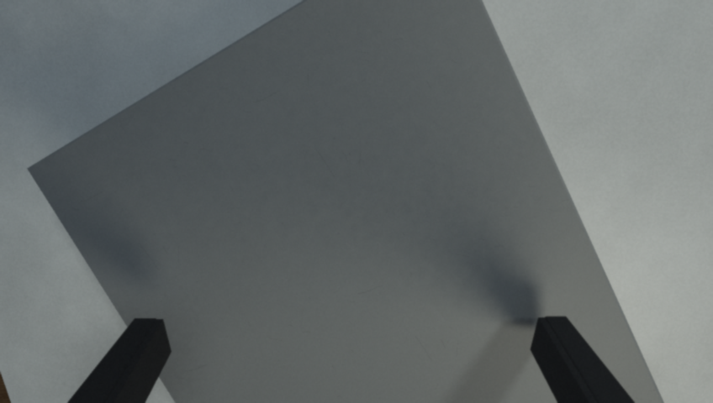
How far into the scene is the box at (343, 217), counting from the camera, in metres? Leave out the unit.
0.108
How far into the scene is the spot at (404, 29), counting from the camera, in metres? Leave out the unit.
0.098
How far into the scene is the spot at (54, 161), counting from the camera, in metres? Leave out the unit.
0.113
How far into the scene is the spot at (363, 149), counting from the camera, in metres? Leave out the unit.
0.104
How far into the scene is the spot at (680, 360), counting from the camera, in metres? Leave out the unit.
0.143
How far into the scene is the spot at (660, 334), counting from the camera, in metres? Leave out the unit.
0.142
